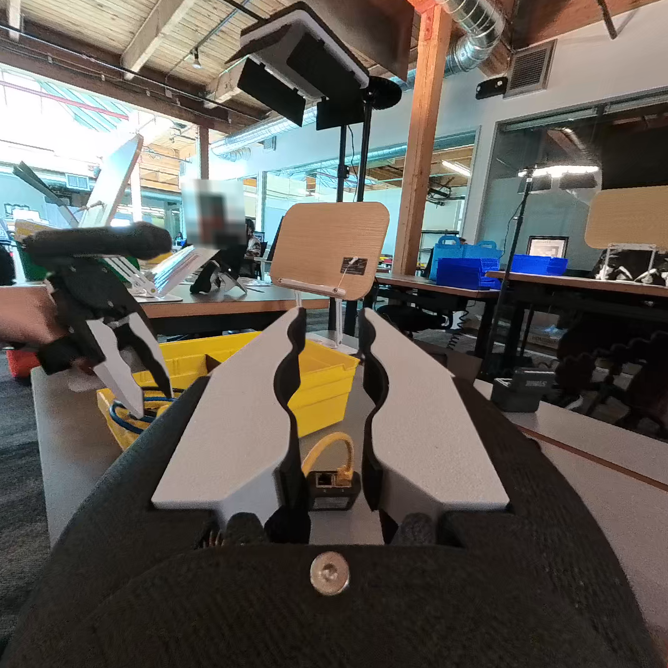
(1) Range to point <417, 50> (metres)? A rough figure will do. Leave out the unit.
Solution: 3.4
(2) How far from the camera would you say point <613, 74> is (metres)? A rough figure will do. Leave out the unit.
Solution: 3.0
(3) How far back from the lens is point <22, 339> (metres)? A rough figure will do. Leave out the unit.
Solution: 0.3
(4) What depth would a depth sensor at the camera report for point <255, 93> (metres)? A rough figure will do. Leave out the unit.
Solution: 0.9
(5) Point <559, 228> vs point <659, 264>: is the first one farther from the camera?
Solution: yes
